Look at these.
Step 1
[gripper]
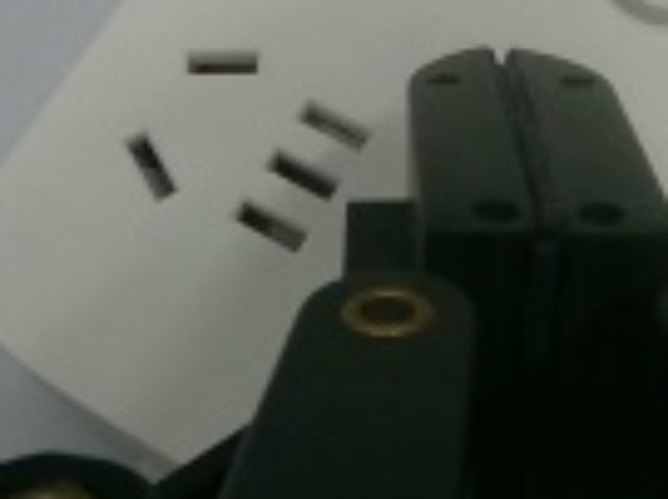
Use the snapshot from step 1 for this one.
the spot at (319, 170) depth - 115 millimetres
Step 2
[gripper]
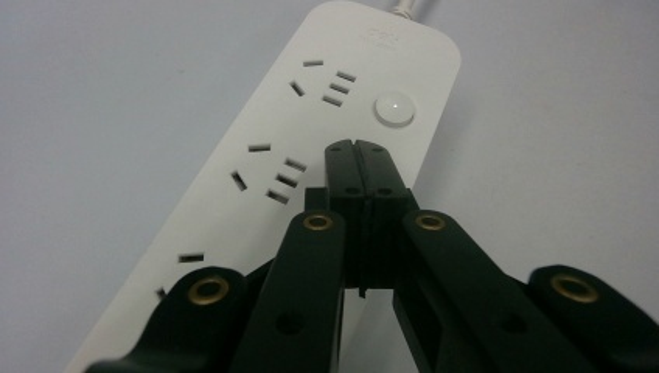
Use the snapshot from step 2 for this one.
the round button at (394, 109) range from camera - 125 millimetres
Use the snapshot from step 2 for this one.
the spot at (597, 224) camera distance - 141 millimetres
